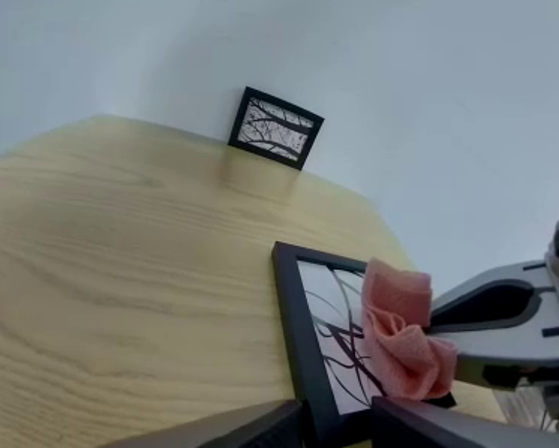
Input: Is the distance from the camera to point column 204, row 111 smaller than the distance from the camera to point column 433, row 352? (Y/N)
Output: N
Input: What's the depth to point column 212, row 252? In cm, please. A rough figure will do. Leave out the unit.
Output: 17
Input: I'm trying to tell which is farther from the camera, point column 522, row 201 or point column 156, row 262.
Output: point column 522, row 201
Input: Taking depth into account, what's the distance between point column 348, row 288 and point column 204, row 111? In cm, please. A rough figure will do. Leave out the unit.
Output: 41
